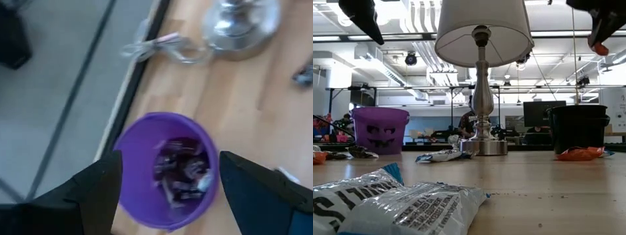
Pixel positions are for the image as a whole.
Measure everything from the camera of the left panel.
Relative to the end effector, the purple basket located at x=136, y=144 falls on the left.
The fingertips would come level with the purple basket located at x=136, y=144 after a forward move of 0.214 m.
